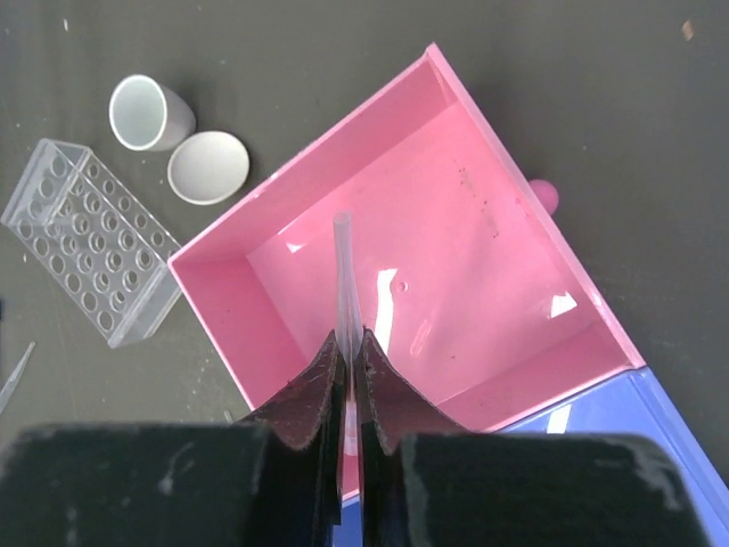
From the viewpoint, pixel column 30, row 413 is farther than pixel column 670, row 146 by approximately 0.168 metres.
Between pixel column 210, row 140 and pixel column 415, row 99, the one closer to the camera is pixel column 415, row 99.
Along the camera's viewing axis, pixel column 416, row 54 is 0.252 metres out.
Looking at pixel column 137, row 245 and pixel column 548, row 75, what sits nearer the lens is pixel column 548, row 75.
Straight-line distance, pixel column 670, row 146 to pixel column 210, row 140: 0.262 metres.
